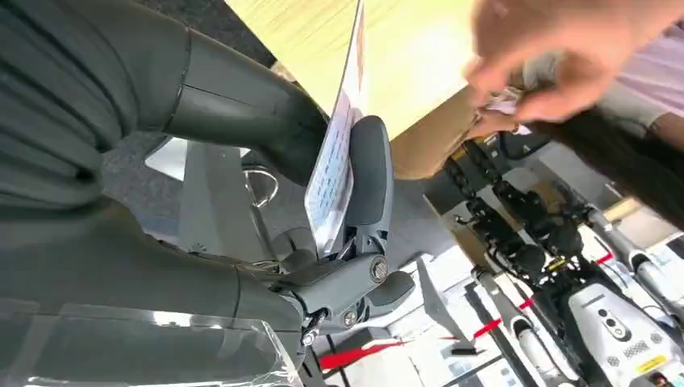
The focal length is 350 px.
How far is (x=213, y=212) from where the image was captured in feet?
3.531

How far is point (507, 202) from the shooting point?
5.851 ft

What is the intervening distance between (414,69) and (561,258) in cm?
146.6

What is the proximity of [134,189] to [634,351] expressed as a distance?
2.014 m

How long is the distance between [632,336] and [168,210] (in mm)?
1946

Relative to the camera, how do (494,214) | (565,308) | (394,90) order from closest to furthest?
(394,90) < (565,308) < (494,214)

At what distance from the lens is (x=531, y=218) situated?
1669 mm

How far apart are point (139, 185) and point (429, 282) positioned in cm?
275.6

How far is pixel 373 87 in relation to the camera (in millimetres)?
480

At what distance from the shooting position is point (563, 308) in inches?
57.84

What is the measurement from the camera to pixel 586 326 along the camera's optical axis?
4.529ft

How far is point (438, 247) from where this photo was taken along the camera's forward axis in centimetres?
357.9

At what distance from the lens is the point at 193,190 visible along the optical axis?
114.9cm

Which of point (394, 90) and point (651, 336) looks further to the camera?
point (651, 336)

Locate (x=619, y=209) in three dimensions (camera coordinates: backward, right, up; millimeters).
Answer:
(-1992, 1594, -77)

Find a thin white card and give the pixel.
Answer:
(335, 165)

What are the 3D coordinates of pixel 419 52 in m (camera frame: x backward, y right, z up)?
(-0.471, 0.104, 0.194)

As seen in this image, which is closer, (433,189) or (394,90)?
(394,90)
